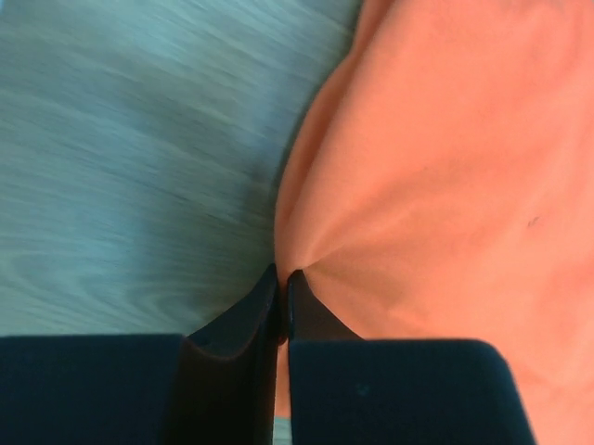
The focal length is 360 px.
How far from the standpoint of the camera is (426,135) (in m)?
0.148

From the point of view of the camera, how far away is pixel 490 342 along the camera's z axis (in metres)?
0.194

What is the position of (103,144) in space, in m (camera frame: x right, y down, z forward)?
(-0.067, -0.029, 0.123)

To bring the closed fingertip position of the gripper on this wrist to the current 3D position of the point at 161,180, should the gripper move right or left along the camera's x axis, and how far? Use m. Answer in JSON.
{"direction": "left", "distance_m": 0.045}

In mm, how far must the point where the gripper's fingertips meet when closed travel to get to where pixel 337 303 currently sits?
30

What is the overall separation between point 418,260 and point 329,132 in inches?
2.81

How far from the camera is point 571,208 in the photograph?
181 millimetres

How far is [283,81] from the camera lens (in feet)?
0.428

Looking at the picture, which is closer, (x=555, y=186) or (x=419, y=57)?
(x=419, y=57)

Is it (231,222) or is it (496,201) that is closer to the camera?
(231,222)

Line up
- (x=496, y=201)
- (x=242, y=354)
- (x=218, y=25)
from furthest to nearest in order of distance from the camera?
1. (x=496, y=201)
2. (x=218, y=25)
3. (x=242, y=354)

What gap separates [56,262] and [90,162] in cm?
4.0

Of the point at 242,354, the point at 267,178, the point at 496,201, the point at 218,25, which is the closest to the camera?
the point at 242,354

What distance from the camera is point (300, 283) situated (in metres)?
0.120

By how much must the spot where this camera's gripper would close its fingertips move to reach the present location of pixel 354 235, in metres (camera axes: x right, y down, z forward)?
(0.028, -0.013, 0.001)

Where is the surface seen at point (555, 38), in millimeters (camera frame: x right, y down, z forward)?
(106, -79, 149)

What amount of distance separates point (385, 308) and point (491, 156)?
0.083 metres

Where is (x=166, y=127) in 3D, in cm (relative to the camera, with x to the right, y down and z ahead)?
(-4.7, -3.5, 12.6)

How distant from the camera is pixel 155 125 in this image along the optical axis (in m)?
0.125

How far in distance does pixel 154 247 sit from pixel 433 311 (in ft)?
0.427

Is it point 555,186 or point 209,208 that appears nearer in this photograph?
point 209,208

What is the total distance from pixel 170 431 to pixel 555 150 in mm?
193

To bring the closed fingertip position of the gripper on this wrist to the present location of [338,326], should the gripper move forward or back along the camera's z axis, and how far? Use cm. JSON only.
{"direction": "back", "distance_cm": 6.6}

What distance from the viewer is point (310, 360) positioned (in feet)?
0.107

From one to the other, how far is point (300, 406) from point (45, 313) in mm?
147

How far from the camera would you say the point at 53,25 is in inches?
4.29

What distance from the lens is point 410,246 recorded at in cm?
16.1
